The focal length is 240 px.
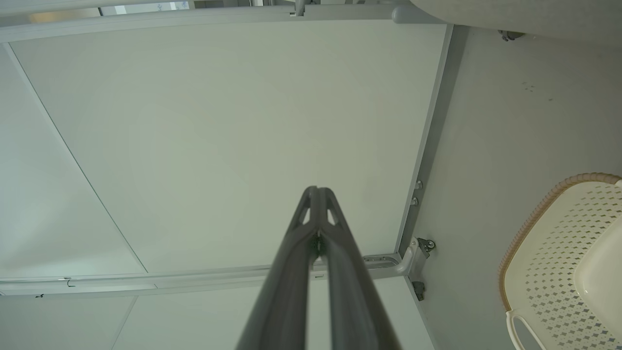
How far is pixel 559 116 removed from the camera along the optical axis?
0.434 metres

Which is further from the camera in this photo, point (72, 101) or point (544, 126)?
point (72, 101)

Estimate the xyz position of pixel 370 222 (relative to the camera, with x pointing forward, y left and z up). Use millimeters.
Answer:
(1004, -253, -203)

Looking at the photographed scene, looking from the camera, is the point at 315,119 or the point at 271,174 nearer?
the point at 315,119

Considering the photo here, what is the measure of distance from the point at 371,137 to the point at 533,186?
0.431 m

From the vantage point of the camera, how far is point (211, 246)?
1012mm

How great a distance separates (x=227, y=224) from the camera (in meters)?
0.956

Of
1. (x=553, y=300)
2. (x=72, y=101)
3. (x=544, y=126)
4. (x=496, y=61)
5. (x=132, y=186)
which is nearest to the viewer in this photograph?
(x=553, y=300)

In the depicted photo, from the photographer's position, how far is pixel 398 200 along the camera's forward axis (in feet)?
3.115

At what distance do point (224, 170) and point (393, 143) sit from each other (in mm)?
588

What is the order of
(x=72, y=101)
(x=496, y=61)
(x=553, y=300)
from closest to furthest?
(x=553, y=300) → (x=496, y=61) → (x=72, y=101)

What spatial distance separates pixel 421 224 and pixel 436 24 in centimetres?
73.3

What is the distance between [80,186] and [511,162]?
1.311 m

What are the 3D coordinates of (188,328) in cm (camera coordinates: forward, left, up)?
(88.0, 45.5, -57.7)

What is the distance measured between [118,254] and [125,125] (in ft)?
2.058

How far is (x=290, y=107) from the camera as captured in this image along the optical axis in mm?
724

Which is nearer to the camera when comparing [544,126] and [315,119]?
[544,126]

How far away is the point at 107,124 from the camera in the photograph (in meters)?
0.708

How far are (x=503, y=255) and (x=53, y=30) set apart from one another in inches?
50.91

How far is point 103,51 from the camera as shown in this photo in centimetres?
60.9

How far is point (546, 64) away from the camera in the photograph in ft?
1.463

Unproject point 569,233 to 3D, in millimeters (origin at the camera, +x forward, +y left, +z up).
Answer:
(357, -410, -92)

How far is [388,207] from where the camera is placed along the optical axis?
966 mm
